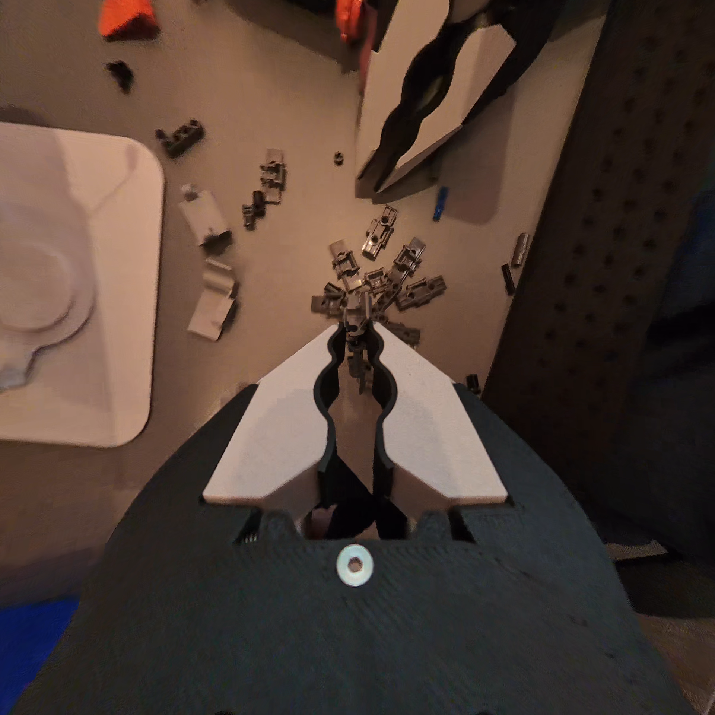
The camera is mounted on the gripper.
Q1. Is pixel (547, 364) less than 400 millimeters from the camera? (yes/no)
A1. yes

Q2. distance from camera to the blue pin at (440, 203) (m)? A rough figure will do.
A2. 0.23 meters

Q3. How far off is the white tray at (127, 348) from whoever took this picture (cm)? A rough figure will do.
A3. 23 centimeters

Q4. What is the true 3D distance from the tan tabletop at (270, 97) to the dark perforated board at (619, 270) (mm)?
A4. 286 millimeters

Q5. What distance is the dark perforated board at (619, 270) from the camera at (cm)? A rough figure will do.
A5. 22 centimeters

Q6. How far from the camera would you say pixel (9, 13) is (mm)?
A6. 212 millimeters

